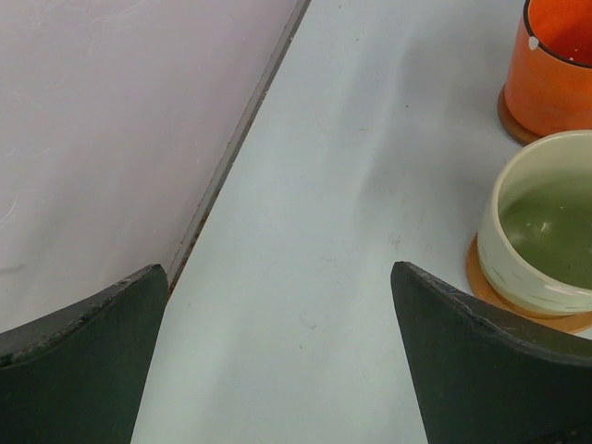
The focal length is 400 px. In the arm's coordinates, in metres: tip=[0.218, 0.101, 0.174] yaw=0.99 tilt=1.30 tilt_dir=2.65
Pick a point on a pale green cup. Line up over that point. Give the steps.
Pale green cup: pixel (580, 222)
Spot straight below the gripper: (351, 335)
Offset right in the picture ≈ 0.158 m
Offset up in the picture ≈ 0.062 m
Picture right, in the arm's axes = (cos(yaw), sin(yaw)) = (cos(0.99), sin(0.99)) = (0.549, 0.836)
Picture up, in the arm's axes = (-sin(yaw), cos(yaw)) = (-0.836, 0.549)
Move = offset right * picture right + offset up * picture up = 0.158 * (0.549, 0.836) + 0.062 * (-0.836, 0.549) = (0.035, 0.166) m
Goal = tip + move = (0.218, 0.101) + (0.035, 0.166) = (0.253, 0.267) m
Length of the move = sqrt(0.035^2 + 0.166^2) = 0.170 m
Already lined up (within 0.02 m)? 0.170 >= 0.02, so no
